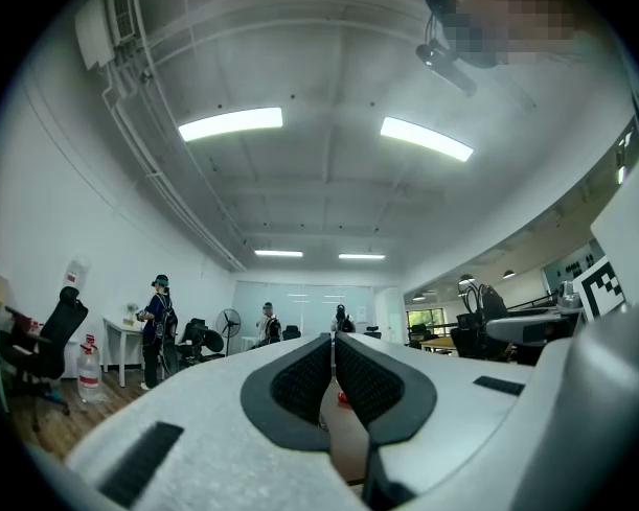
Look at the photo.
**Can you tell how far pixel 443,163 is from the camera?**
About 89.8 in from the camera.

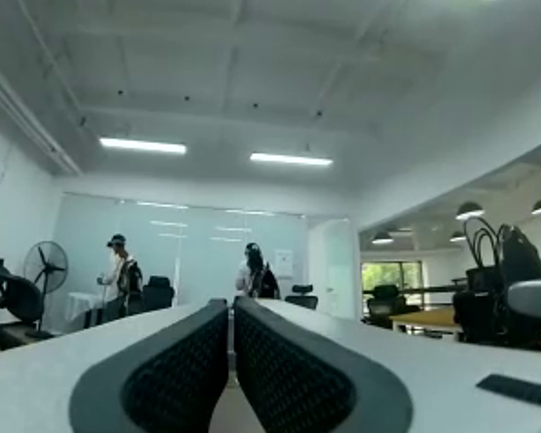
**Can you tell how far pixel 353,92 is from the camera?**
About 147.2 in from the camera.

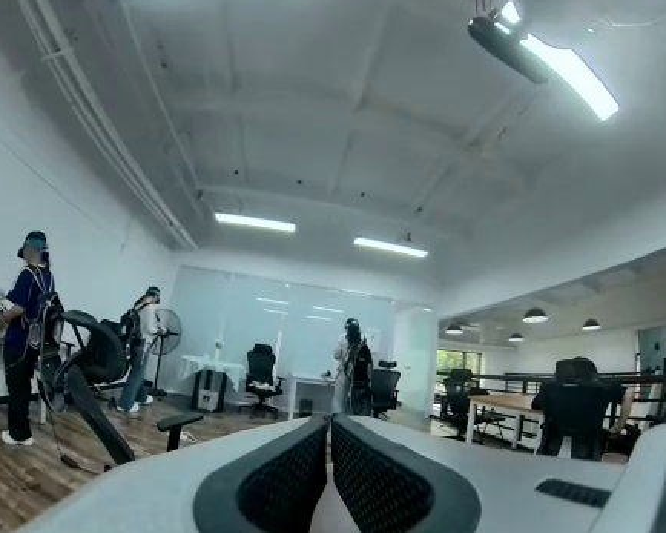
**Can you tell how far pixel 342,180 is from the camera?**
About 141.5 in from the camera.

